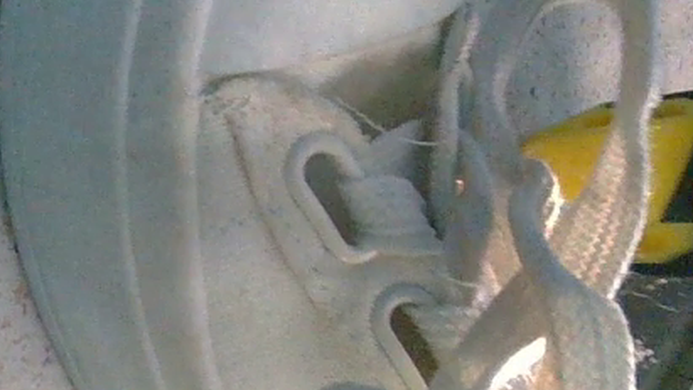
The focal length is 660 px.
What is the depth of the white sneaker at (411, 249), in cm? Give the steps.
Real span: about 10.7 cm
Edge pixels: (15, 224), (626, 263)
Span in the image = sqrt((626 - 15)^2 + (263 - 224)^2) = 612 px
Depth = focal length * real span / span in the image = 660 * 10.7 / 612 = 11.5 cm
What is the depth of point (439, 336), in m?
0.113
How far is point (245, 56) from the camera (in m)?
0.098
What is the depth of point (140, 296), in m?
0.111
